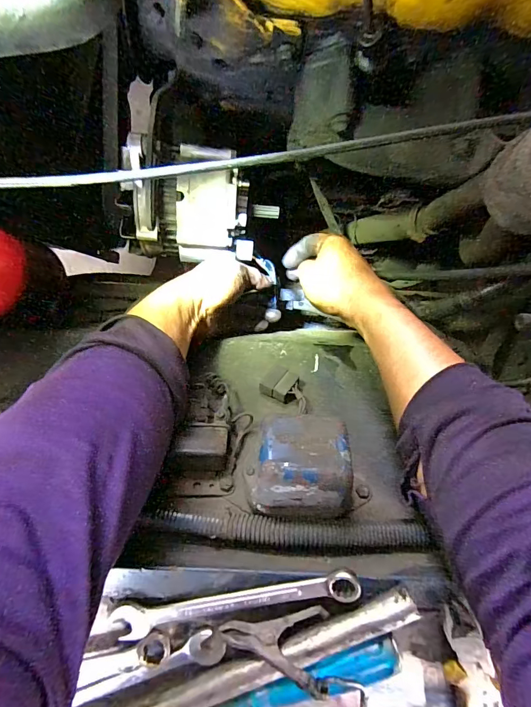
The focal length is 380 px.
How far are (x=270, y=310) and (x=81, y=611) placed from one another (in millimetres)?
359

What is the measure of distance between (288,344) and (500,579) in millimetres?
275

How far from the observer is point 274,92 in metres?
0.44

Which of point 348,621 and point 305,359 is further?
point 305,359

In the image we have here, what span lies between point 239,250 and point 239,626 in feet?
1.18

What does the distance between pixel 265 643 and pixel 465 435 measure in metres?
0.19

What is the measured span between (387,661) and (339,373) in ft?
0.78

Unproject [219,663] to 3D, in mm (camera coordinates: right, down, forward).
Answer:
(-32, 217, 266)

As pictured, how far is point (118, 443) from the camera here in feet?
0.72

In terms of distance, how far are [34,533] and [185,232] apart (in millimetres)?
330

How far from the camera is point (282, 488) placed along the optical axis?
0.26 meters

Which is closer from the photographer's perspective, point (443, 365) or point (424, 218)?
point (443, 365)

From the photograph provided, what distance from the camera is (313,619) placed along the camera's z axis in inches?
10.30

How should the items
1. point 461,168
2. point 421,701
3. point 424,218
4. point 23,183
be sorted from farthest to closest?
point 424,218, point 461,168, point 421,701, point 23,183

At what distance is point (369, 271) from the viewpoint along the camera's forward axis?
0.37 metres

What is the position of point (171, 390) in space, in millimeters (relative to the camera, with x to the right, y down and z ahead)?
(-71, 28, 288)

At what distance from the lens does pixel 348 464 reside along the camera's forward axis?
10.10 inches

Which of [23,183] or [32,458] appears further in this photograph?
[23,183]

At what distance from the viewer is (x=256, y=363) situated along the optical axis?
1.333 ft

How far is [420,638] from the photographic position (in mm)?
272

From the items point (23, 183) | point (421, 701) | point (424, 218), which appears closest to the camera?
point (23, 183)

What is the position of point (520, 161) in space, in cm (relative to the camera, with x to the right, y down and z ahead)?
(19.1, -14.4, 28.5)

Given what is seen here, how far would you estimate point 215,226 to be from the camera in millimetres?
421
